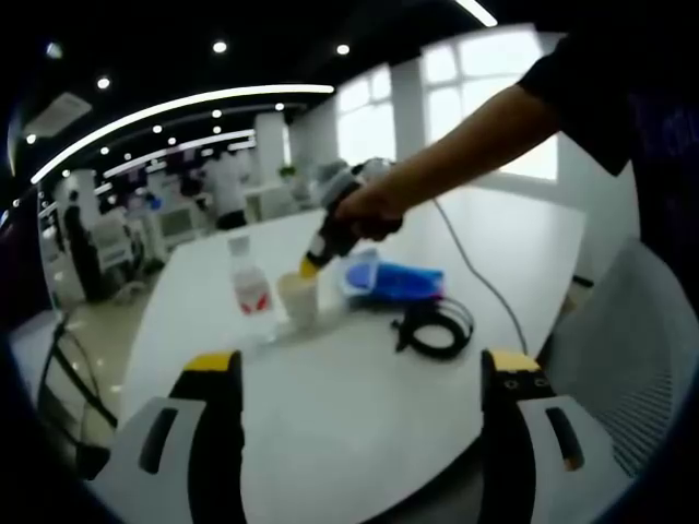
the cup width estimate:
5.6 centimetres.
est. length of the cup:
9.4 centimetres.
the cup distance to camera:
33.7 centimetres.
